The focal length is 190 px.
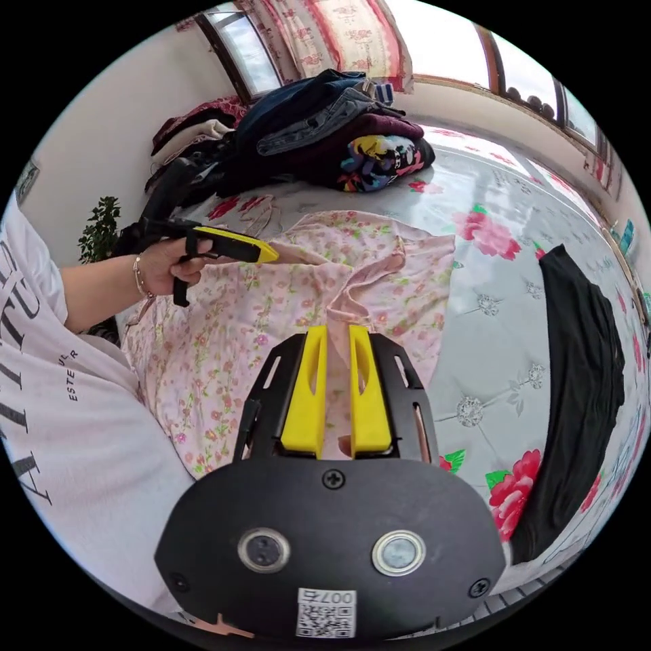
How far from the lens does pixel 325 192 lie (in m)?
0.478

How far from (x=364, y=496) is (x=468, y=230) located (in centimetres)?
49.4

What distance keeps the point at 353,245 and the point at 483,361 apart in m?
0.300

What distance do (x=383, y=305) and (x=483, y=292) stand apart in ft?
0.621

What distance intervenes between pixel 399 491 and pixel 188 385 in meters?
0.387

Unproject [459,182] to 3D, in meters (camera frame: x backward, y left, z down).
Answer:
(-0.408, -0.433, -0.482)

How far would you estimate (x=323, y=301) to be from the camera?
0.304 m

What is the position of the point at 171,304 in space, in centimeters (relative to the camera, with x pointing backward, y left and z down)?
(-42.4, 43.1, -7.5)

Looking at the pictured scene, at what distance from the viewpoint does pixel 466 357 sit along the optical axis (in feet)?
0.745

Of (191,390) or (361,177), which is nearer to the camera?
(191,390)

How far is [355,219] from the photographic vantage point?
14.68 inches

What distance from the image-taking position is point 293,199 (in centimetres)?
49.9

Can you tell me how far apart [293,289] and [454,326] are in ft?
0.889

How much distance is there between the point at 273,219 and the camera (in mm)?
469

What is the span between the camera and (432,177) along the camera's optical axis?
0.434 meters

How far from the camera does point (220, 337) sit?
327 mm

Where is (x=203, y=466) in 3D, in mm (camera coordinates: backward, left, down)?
(-221, 198, 218)

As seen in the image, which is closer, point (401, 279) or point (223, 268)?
point (401, 279)

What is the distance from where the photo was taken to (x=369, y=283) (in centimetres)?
28.4

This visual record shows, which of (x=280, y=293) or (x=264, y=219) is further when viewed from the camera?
(x=264, y=219)

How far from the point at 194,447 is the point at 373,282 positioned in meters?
0.406
